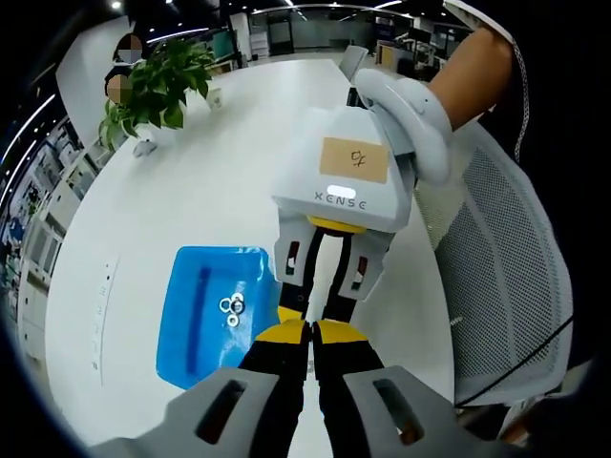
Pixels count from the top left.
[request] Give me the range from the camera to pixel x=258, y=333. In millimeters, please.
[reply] Roughly 173mm.
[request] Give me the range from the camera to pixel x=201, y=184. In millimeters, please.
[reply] Roughly 355mm.
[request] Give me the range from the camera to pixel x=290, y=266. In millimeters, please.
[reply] Roughly 154mm.
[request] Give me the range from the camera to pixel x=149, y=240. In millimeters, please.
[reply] Roughly 287mm.
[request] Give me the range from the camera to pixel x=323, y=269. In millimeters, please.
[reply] Roughly 249mm.
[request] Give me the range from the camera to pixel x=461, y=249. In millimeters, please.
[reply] Roughly 262mm.
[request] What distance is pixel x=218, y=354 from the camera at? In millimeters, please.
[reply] Looks like 189mm.
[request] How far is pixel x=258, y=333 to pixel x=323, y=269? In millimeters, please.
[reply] It's about 113mm.
